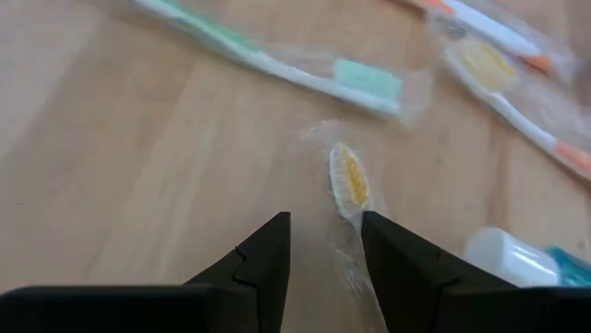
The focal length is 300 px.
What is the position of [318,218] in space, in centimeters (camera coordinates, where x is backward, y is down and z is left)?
(-10.7, 1.8, -0.7)

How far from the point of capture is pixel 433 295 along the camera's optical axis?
60 millimetres

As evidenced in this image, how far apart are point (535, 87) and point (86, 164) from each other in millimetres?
191

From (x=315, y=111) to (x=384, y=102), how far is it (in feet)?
0.097

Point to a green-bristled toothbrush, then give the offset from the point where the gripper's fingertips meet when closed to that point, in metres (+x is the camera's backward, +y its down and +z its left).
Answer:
[367, 82], offset (-0.017, -0.056, -0.020)

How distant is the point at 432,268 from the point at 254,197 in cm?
6.2

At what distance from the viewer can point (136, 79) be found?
0.114 m

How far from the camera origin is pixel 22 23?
11.5cm

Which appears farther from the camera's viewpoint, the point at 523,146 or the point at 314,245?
the point at 523,146

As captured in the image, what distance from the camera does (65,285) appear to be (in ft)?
0.297

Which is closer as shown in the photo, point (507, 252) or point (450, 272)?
point (450, 272)

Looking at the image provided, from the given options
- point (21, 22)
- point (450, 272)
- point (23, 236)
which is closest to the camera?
point (450, 272)

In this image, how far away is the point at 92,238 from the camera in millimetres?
95

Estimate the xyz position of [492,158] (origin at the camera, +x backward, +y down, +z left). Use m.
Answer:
(-0.124, -0.005, -0.081)

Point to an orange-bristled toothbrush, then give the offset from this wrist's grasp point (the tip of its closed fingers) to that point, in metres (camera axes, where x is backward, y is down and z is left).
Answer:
(350, 178), offset (-0.003, -0.016, -0.010)

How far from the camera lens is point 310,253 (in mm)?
103

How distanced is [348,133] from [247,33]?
2.40 inches

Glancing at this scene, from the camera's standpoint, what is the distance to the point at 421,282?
65 mm

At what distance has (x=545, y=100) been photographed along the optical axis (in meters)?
0.136
